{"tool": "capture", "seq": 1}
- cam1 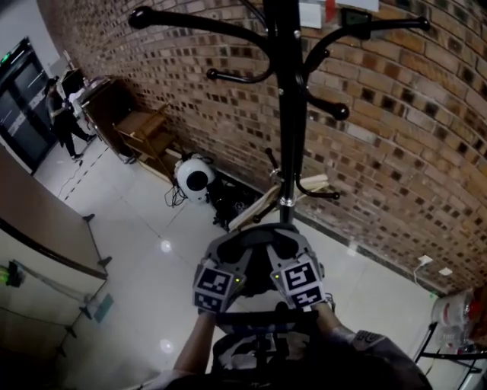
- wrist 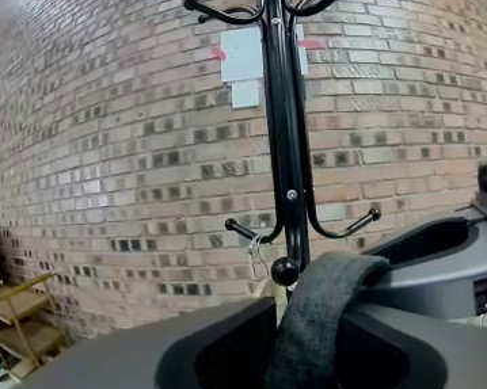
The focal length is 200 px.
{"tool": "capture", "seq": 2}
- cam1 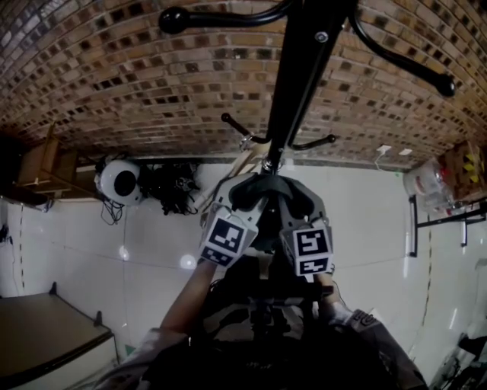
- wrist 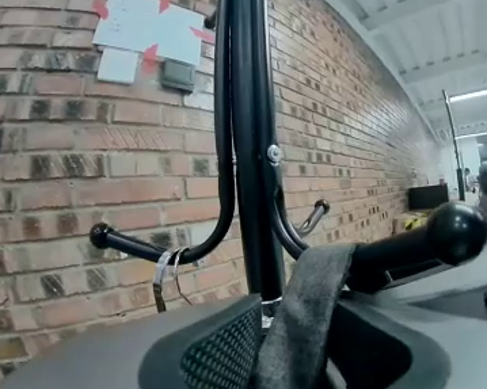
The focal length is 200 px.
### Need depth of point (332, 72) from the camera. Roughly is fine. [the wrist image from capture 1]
23 inches

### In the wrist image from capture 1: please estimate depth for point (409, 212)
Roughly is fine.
22 inches

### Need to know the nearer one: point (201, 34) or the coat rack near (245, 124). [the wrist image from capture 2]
The coat rack near (245, 124)

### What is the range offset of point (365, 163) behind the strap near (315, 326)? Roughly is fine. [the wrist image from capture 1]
20 inches

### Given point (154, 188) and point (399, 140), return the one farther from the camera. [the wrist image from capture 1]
Point (154, 188)

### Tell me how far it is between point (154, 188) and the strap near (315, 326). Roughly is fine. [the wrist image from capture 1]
30 inches

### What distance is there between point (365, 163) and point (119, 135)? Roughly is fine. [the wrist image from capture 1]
36 inches

